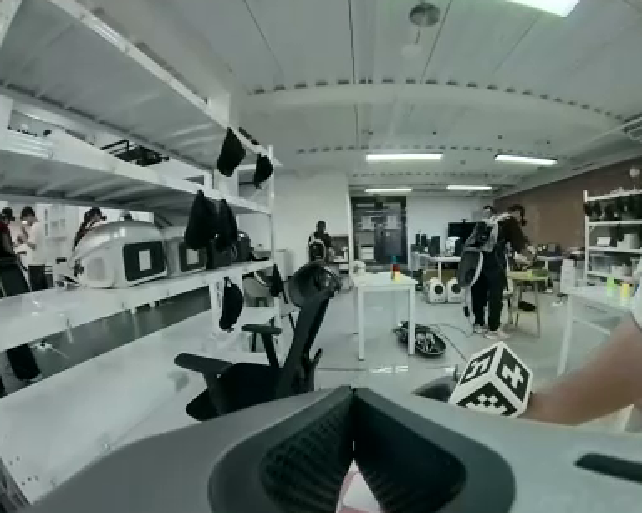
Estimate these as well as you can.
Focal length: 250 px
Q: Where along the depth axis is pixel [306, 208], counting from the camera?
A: 5.26 m
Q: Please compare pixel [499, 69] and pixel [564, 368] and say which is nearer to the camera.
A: pixel [564, 368]
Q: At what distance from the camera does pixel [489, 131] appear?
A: 3.15 m
